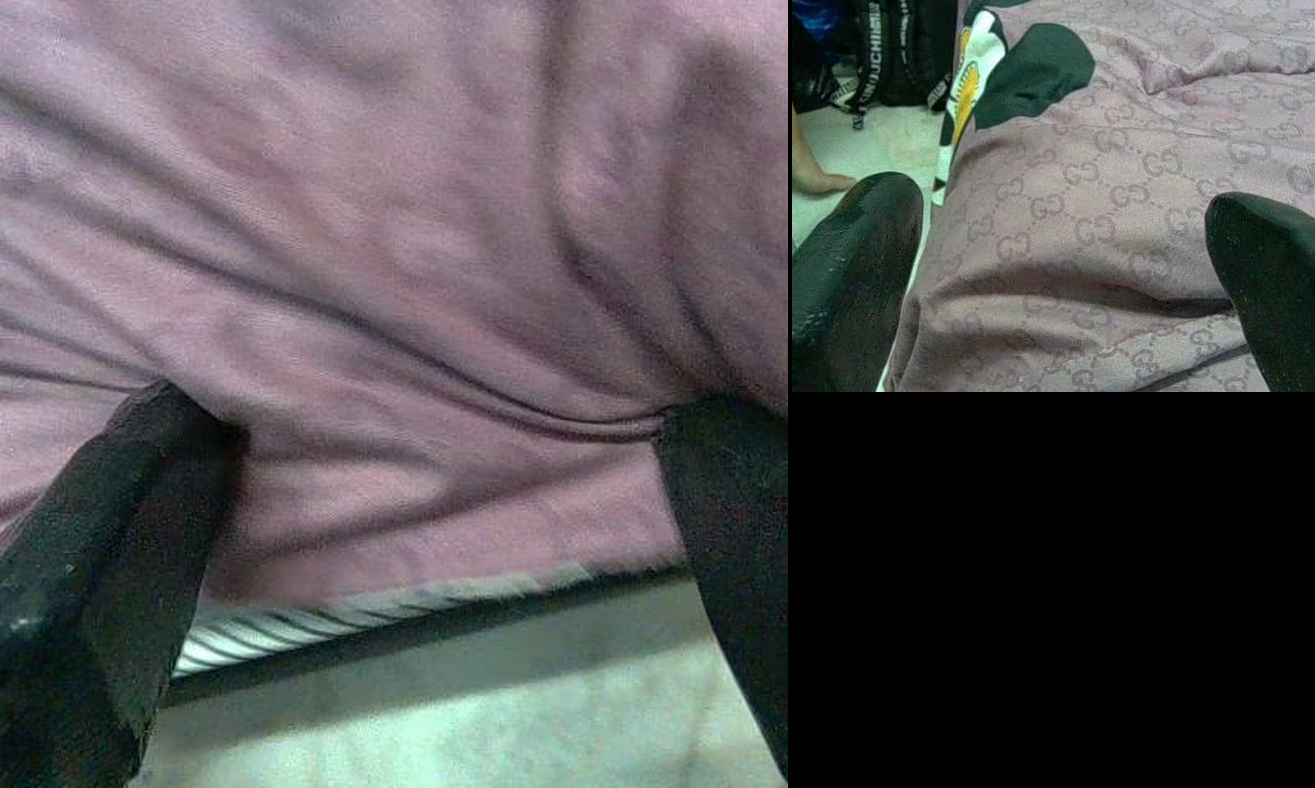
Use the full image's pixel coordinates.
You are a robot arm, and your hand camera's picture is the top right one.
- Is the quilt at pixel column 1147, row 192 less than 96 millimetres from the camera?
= No
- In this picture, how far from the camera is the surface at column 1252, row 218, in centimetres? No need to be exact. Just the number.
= 9
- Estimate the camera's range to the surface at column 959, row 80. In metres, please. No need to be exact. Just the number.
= 0.41
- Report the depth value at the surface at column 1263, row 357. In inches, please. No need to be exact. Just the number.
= 3
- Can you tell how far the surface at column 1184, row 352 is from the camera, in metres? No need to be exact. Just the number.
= 0.17
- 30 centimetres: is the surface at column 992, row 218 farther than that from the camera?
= No
